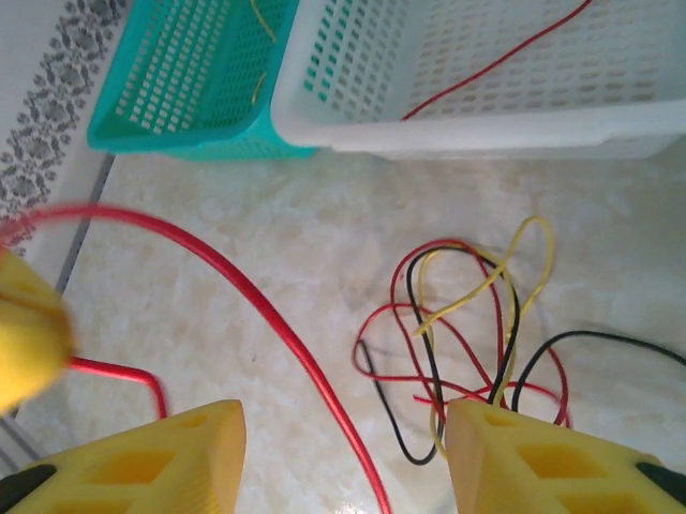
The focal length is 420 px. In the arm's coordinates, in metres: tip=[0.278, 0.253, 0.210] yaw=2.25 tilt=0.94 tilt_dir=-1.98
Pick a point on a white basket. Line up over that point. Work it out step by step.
White basket: at (596, 90)
Spot straight below the gripper: (521, 415)
Offset right in the image ≈ 0.078 m
Offset up in the image ≈ 0.200 m
Image right, in the arm's axes = (cos(yaw), sin(yaw)) = (cos(2.25), sin(2.25)) = (-0.628, 0.778)
Image up, in the arm's axes = (-sin(yaw), cos(yaw)) = (-0.778, -0.628)
Move = offset right * image right + offset up * image up = 0.078 * (-0.628, 0.778) + 0.200 * (-0.778, -0.628) = (-0.205, -0.065) m
Target = tip + move = (0.278, 0.253) + (-0.205, -0.065) = (0.073, 0.188) m
Length of the move = sqrt((-0.205)^2 + (-0.065)^2) = 0.215 m
Lined up before moving (within 0.02 m)? 0.215 >= 0.02, so no
